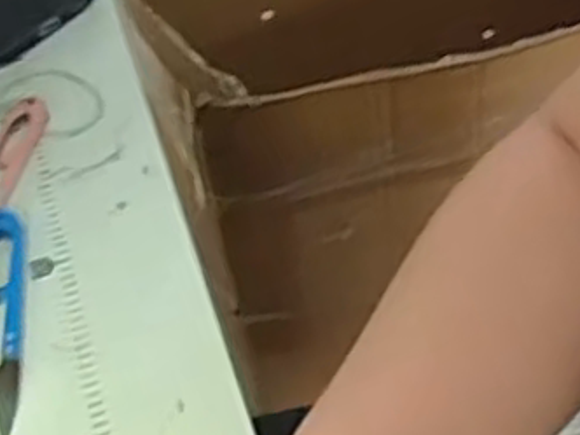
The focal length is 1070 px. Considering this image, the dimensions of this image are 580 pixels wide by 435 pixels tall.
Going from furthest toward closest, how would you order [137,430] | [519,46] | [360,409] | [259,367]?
[259,367] > [519,46] > [137,430] > [360,409]

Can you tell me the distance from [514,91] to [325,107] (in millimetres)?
137

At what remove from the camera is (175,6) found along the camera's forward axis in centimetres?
126.1

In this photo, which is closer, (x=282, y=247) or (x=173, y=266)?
(x=173, y=266)

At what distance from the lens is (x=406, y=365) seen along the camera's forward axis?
0.343 metres

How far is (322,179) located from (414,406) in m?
0.470

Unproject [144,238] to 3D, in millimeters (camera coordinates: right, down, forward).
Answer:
(-68, 10, 496)

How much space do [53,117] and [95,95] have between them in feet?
0.080

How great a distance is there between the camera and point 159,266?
0.481 m

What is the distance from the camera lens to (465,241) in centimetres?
37.4

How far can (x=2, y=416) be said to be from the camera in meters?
0.437

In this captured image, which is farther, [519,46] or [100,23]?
[519,46]

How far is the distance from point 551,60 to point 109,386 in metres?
0.442

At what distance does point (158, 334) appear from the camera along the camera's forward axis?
1.502ft

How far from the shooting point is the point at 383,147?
78.6cm

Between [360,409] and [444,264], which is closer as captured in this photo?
[360,409]

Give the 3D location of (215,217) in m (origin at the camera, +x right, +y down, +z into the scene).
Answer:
(-0.057, 0.000, 0.820)

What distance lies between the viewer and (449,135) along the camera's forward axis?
2.588 feet

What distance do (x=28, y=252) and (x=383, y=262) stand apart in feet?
1.349

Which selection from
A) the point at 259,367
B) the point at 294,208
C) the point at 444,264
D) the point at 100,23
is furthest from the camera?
the point at 259,367

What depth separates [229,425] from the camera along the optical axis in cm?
43.3

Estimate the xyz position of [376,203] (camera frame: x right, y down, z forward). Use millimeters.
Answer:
(66, -11, 819)

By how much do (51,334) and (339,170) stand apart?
1.209 ft
